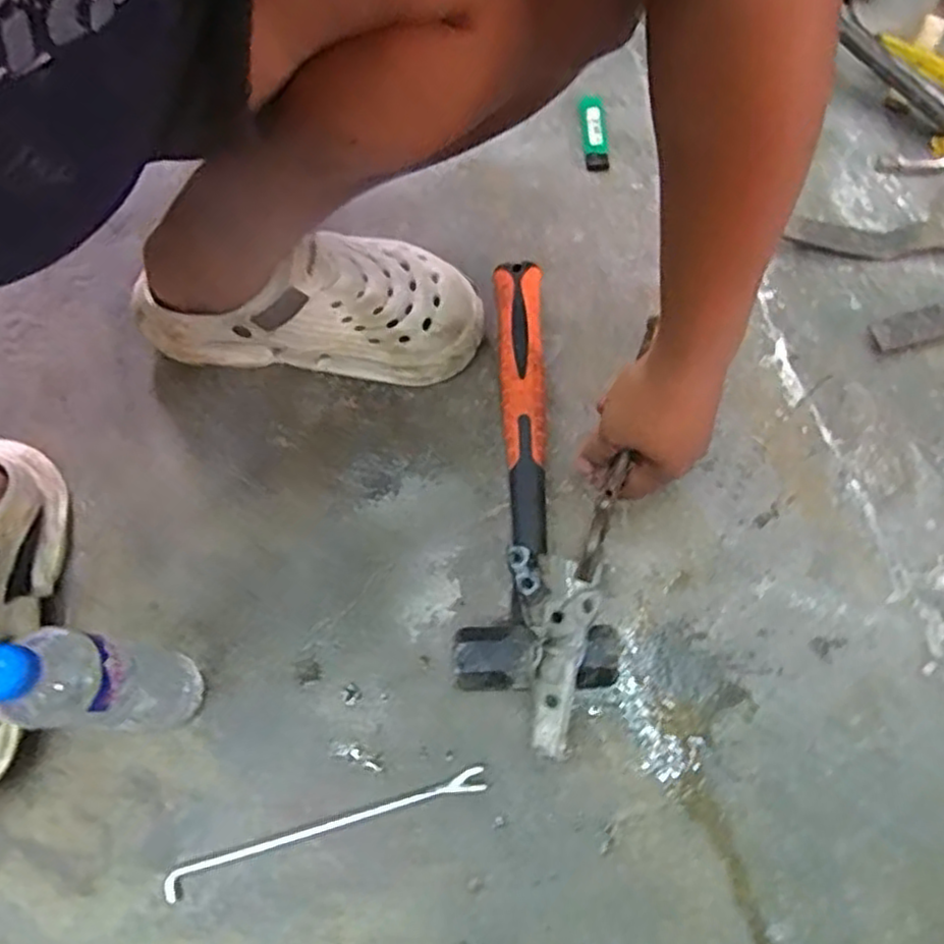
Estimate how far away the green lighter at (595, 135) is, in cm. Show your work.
Edge pixels: (589, 96), (598, 173)
True span across the view ≈ 7.8 cm
Span in the image = √((598 - 589)² + (173 - 96)²) = 78 px
Focal length ≈ 720 px
Distance from the camera = focal length × true span / span in the image = 720 × 7.8 / 78 = 72.0 cm
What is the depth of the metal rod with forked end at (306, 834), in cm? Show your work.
Edge pixels: (161, 890), (486, 772)
True span across the view ≈ 27.1 cm
Span in the image = √((486 - 161)² + (890 - 772)²) = 346 px
Distance from the camera = focal length × true span / span in the image = 720 × 27.1 / 346 = 56.4 cm
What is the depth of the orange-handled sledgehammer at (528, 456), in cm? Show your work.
Edge pixels: (514, 263), (514, 687)
True span across the view ≈ 36.6 cm
Span in the image = 687 - 263 = 424 px
Distance from the camera = focal length × true span / span in the image = 720 × 36.6 / 424 = 62.2 cm
